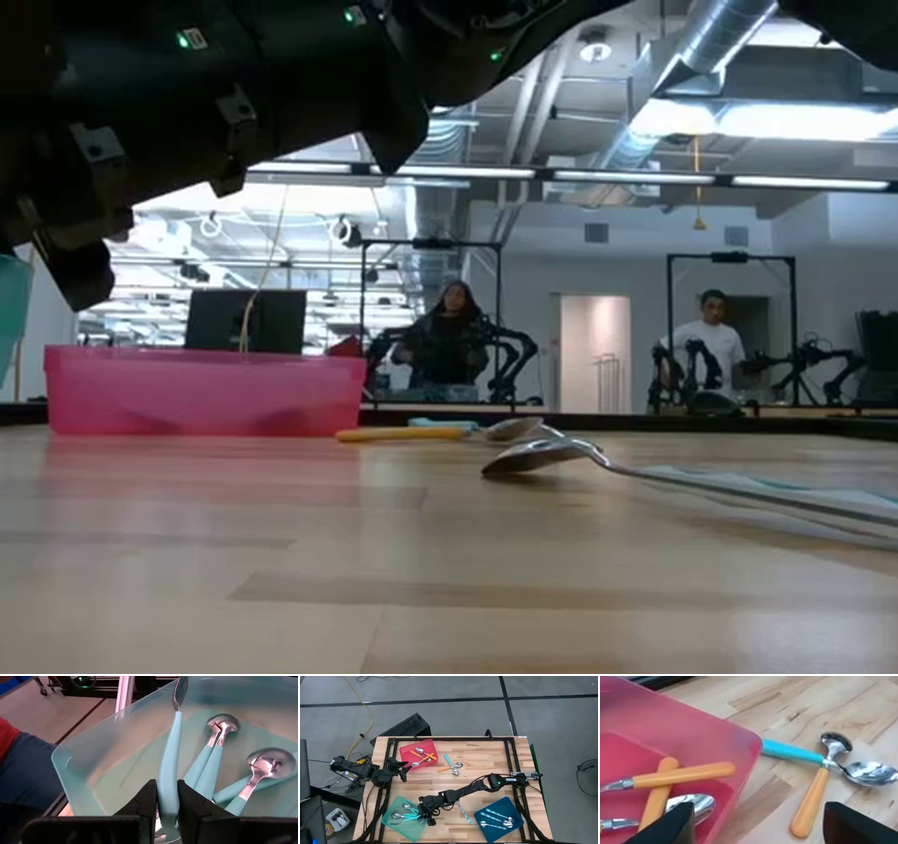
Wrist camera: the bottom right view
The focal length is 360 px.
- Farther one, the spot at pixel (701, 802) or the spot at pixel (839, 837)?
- the spot at pixel (701, 802)
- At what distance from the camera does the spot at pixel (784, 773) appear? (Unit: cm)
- around 39.6 centimetres
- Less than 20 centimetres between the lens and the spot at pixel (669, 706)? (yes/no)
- no
